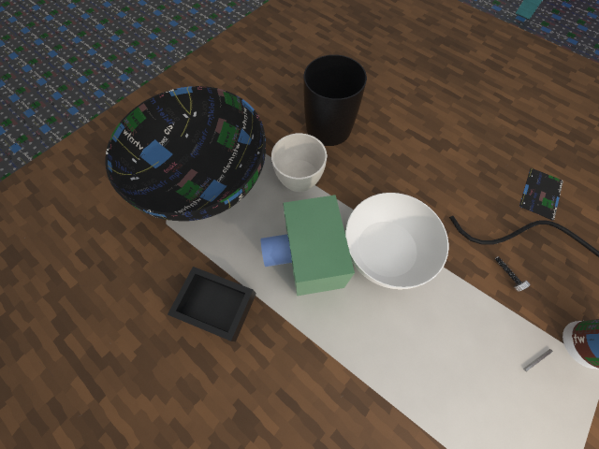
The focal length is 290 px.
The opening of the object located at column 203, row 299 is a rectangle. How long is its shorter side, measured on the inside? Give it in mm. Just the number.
54
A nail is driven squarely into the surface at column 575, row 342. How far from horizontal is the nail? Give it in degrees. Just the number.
1
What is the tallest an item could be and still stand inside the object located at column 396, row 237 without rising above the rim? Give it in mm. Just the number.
48
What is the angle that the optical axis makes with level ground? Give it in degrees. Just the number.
67
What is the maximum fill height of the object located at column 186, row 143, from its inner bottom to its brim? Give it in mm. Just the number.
83
